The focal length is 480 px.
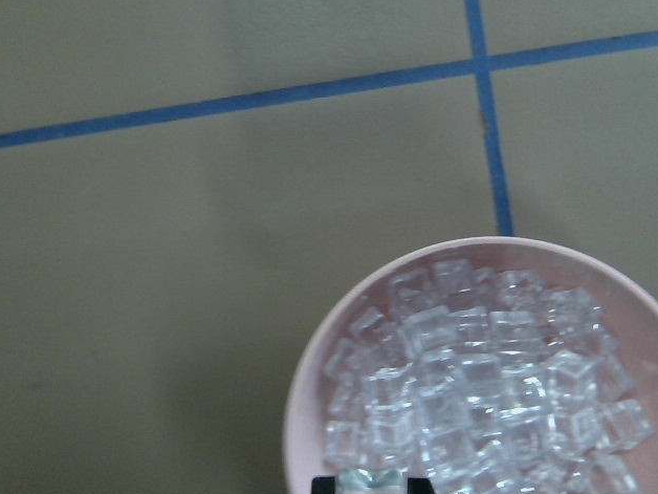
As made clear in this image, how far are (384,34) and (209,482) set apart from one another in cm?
32.8

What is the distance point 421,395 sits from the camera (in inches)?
10.40

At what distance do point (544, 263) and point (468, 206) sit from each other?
8.7 centimetres

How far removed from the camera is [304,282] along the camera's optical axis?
33.0 cm

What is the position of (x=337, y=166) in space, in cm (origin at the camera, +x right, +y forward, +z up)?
(0.6, 32.8, 5.5)

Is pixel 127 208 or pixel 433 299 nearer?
pixel 433 299

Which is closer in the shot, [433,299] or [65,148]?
[433,299]

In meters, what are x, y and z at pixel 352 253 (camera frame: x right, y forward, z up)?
(0.016, 0.328, -0.004)

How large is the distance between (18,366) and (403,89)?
330 millimetres

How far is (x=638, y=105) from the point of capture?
317 mm

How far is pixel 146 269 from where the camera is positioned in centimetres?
33.5

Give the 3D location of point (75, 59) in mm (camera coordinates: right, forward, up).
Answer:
(-176, 336, 131)

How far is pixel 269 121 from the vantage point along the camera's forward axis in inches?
12.98

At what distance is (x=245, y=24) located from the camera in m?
0.330

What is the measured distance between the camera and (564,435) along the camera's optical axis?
0.251 meters

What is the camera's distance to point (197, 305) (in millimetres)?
334

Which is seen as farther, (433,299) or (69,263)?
(69,263)

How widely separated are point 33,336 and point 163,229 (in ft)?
0.395

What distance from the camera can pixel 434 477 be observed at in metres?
0.259

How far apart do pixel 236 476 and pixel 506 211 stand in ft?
0.843

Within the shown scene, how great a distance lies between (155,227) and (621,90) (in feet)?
1.067
